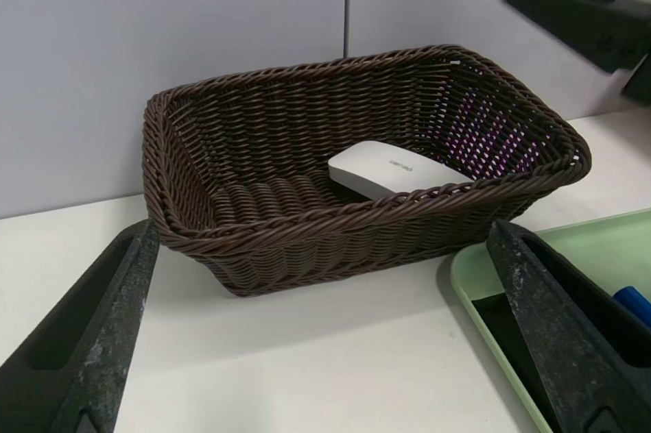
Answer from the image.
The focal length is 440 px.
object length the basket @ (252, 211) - 29.5 cm
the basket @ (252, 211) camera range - 40.6 cm
